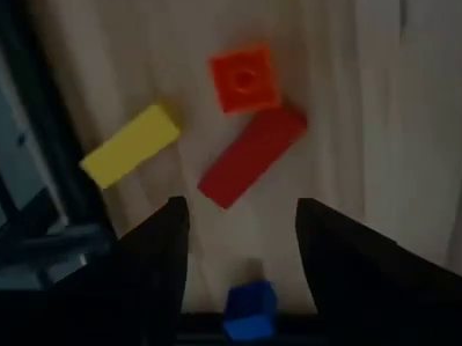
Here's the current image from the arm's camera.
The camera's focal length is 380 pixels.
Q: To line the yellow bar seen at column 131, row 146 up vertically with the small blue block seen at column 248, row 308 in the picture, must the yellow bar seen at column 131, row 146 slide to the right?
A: Yes
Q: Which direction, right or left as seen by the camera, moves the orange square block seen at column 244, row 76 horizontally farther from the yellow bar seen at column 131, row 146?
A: Right
